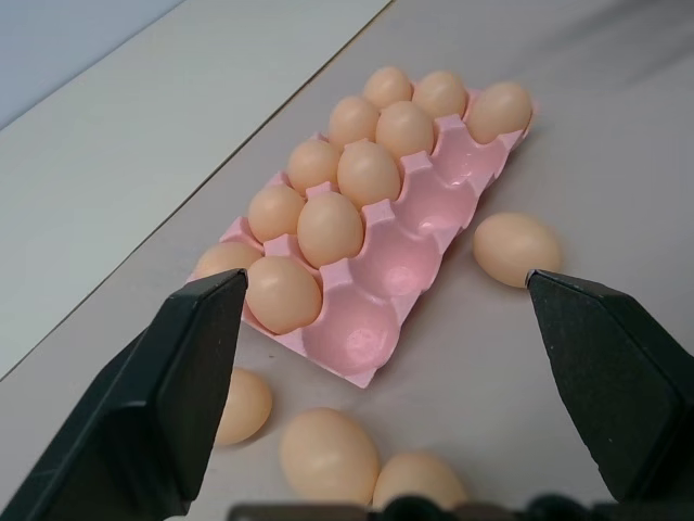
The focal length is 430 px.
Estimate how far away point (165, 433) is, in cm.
6.2
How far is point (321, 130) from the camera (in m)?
0.357
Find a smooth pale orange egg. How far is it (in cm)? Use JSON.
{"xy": [283, 295], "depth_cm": 22.2}
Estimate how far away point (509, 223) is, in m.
0.230
